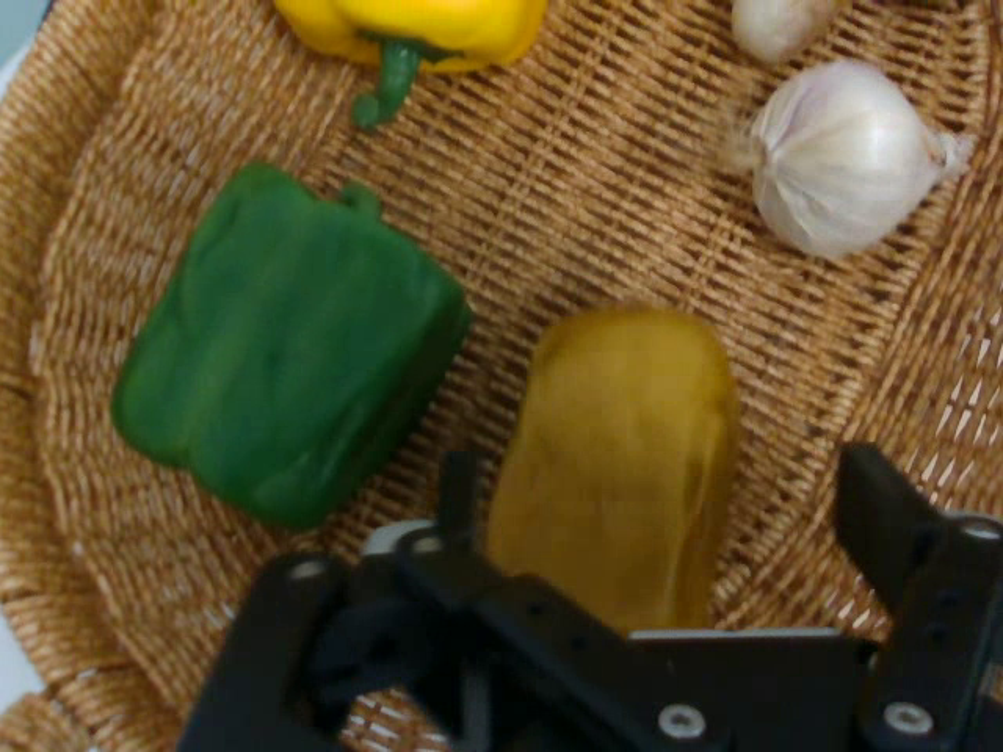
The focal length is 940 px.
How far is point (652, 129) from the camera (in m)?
0.280
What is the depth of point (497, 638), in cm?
11.4
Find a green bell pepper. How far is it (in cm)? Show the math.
Position in the image: (290, 347)
Edge pixels: (209, 491), (375, 210)
Size in the image = sqrt((375 - 209)^2 + (491 - 210)^2) = 326 px
Actual size: about 7.6 cm
Distance = focal length * actual size / size in the image = 940 * 7.6 / 326 = 21.9 cm
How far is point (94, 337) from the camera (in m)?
0.250
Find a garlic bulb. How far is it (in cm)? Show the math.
Position in the image: (839, 152)
Edge pixels: (765, 104), (909, 212)
Size in the image = sqrt((909 - 765)^2 + (212 - 104)^2) = 180 px
Actual size: about 4.6 cm
Distance = focal length * actual size / size in the image = 940 * 4.6 / 180 = 24.0 cm
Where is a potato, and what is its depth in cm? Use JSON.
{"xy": [619, 461], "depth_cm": 21.5}
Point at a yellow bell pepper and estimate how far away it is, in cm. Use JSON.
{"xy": [416, 24], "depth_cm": 23.3}
